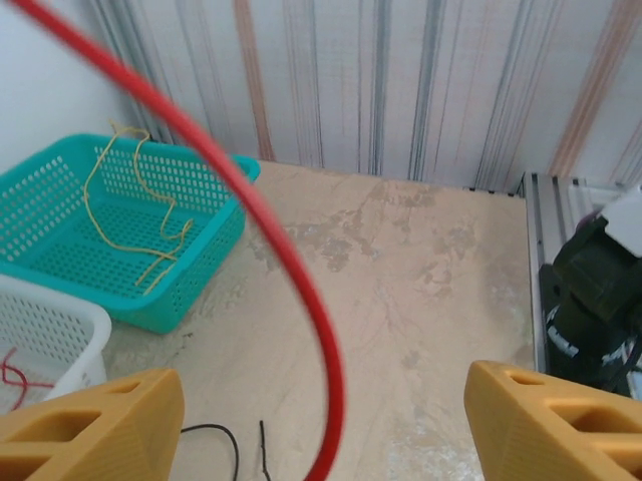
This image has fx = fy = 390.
[INFO] the white basket at column 58, row 331 offset from the jaw tips along pointing direction: 23.9 cm
[INFO] sideways offset of the white basket at column 58, row 331 from fingertips: left by 26.4 cm
